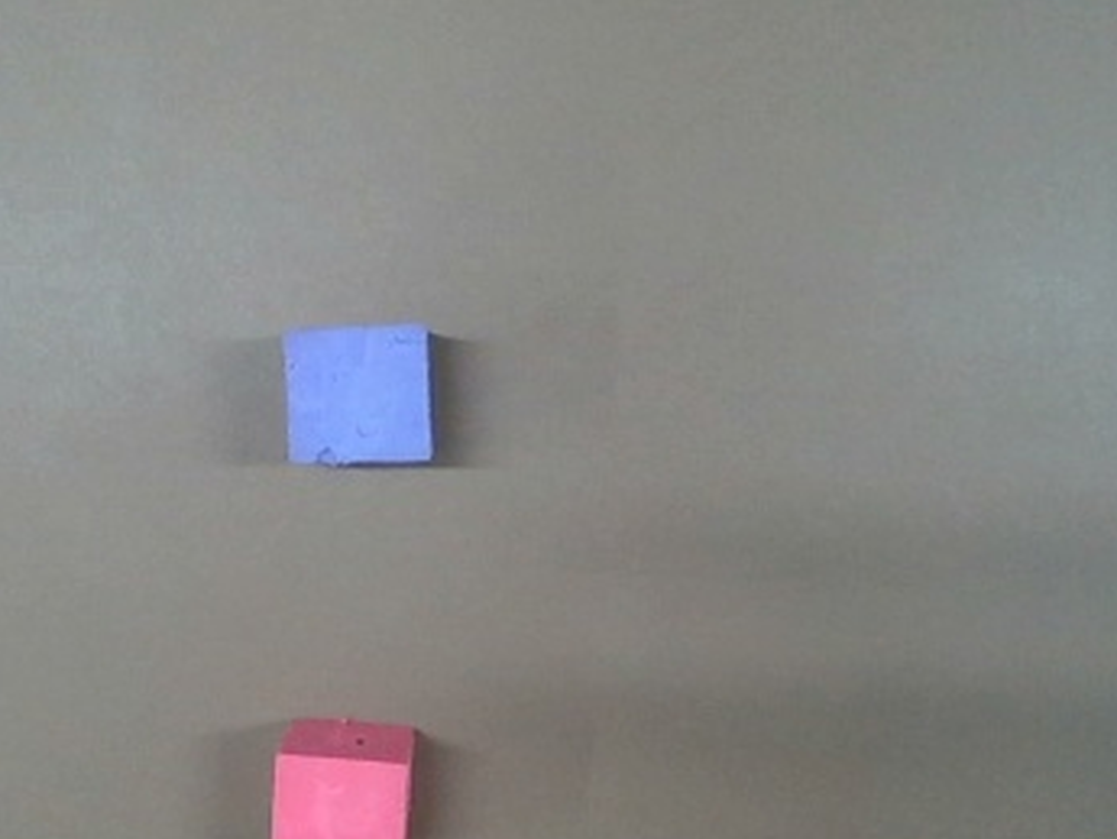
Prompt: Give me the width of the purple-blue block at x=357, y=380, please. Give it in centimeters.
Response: About 6.0 centimeters.

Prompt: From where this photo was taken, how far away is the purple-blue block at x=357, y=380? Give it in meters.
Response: About 0.543 meters.

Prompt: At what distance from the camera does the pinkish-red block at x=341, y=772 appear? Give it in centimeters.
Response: About 56.2 centimeters.

